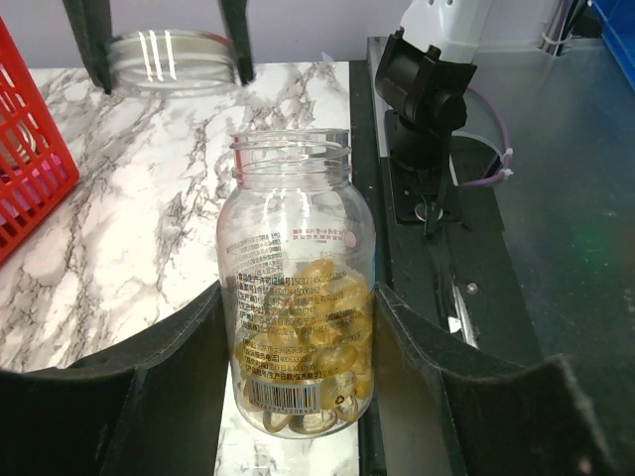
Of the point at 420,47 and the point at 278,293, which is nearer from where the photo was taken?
the point at 278,293

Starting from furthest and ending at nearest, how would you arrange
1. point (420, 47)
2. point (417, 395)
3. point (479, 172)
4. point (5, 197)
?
point (479, 172), point (5, 197), point (420, 47), point (417, 395)

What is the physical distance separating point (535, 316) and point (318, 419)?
0.308 m

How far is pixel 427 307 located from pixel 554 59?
51.2 cm

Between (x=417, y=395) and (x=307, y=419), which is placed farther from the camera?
(x=307, y=419)

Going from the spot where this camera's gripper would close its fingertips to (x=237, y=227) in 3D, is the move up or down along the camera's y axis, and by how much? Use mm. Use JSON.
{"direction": "up", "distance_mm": 23}

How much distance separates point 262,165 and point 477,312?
0.312m

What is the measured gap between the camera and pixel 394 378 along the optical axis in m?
0.096

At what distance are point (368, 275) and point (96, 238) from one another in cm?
40.7

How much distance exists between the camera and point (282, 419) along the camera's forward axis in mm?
117

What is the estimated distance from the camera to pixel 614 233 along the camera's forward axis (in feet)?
1.335

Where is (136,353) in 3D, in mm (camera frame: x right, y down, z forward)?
(-39, 24, 82)

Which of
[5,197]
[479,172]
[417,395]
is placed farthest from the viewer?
[479,172]

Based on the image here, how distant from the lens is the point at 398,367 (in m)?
0.091

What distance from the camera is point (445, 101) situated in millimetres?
357

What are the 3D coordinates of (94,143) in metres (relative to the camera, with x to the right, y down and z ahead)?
(-0.311, -0.137, 0.532)

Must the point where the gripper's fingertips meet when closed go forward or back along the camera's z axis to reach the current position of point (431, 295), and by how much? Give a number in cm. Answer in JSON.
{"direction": "forward", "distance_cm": 22.6}

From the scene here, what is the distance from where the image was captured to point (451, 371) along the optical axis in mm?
68

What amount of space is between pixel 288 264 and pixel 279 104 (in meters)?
0.509

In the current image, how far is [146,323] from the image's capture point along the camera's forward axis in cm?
36.6

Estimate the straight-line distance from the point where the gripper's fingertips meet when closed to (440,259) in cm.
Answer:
28.0

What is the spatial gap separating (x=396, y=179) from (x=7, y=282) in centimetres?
43.5

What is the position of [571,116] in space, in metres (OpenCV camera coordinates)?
(0.343, -0.173, 0.526)

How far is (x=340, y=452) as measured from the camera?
29.5cm

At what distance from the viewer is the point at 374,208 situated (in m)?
0.447

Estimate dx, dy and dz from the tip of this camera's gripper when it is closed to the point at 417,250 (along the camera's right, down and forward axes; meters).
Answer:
(0.108, -0.011, 0.257)

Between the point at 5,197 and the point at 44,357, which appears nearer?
the point at 44,357
